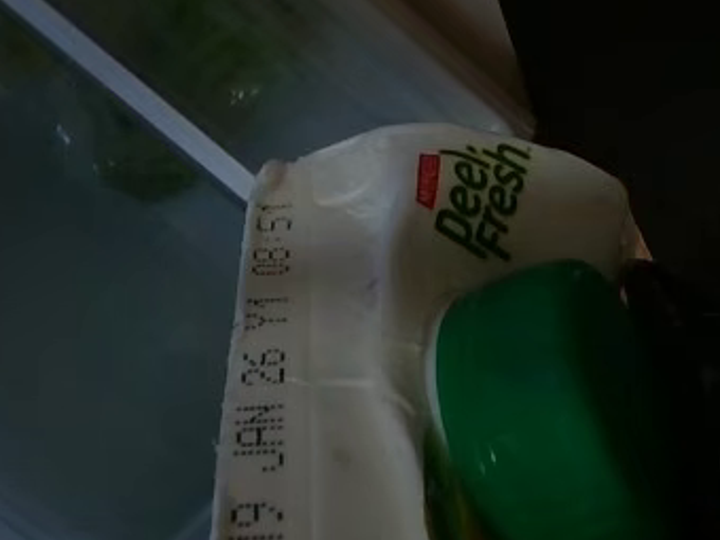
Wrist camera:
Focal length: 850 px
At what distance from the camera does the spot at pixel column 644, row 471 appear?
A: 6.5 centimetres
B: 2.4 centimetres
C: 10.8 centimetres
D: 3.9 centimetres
A
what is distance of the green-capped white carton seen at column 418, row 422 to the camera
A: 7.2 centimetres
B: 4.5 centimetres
A
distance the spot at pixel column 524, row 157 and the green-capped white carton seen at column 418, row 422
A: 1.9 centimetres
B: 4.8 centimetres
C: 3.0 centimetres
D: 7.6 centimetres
C
